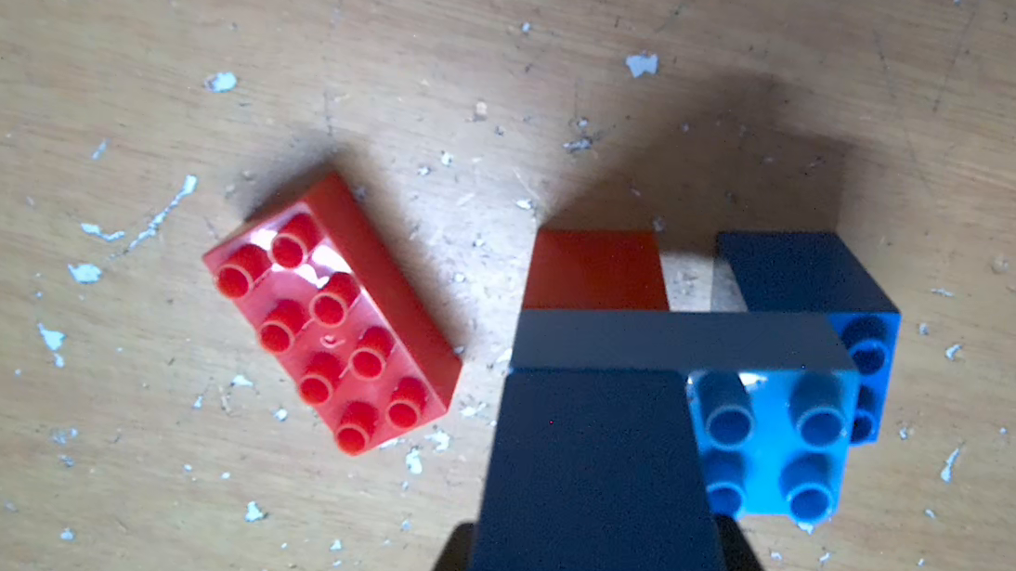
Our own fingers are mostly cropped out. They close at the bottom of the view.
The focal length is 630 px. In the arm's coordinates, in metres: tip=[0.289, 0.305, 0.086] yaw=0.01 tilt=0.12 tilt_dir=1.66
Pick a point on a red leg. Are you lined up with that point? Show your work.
Red leg: pixel (597, 271)
Spot straight below the gripper: (576, 557)
Offset right in the picture ≈ 0.004 m
Offset up in the picture ≈ 0.017 m
Picture right, in the arm's axes = (cos(yaw), sin(yaw)) = (cos(0.01), sin(0.01)) = (1.000, 0.010)
Picture up, in the arm's axes = (-sin(yaw), cos(yaw)) = (-0.010, 1.000)
Move = offset right × picture right + offset up × picture up = 0.004 × (1.000, 0.010) + 0.017 × (-0.010, 1.000) = (0.004, 0.017) m
Goal = tip + move = (0.289, 0.305) + (0.004, 0.017) = (0.293, 0.322) m
Length of the move = √(0.004² + 0.017²) = 0.017 m
Lined up (within 0.02 m)? 0.017 < 0.02, so yes
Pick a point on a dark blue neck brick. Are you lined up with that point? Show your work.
Dark blue neck brick: pixel (592, 485)
Spot straight below the gripper: (576, 557)
Offset right in the picture ≈ 0.001 m
Offset up in the picture ≈ 0.020 m
Picture right, in the arm's axes = (cos(yaw), sin(yaw)) = (cos(0.01), sin(0.01)) = (1.000, 0.010)
Picture up, in the arm's axes = (-sin(yaw), cos(yaw)) = (-0.010, 1.000)
Move = offset right × picture right + offset up × picture up = 0.001 × (1.000, 0.010) + 0.020 × (-0.010, 1.000) = (0.001, 0.020) m
Goal = tip + move = (0.289, 0.305) + (0.001, 0.020) = (0.290, 0.325) m
Length of the move = √(0.001² + 0.020²) = 0.02002 m
Lined up (within 0.02 m)? 0.02002 ≥ 0.02, so no
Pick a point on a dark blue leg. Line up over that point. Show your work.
Dark blue leg: pixel (797, 276)
Spot straight below the gripper: (576, 557)
Offset right in the picture ≈ 0.049 m
Offset up in the picture ≈ 0.017 m
Picture right, in the arm's axes = (cos(yaw), sin(yaw)) = (cos(0.01), sin(0.01)) = (1.000, 0.010)
Picture up, in the arm's axes = (-sin(yaw), cos(yaw)) = (-0.010, 1.000)
Move = offset right × picture right + offset up × picture up = 0.049 × (1.000, 0.010) + 0.017 × (-0.010, 1.000) = (0.049, 0.017) m
Goal = tip + move = (0.289, 0.305) + (0.049, 0.017) = (0.338, 0.322) m
Length of the move = √(0.049² + 0.017²) = 0.052 m
Lined up before moving (within 0.02 m)? 0.052 ≥ 0.02, so no
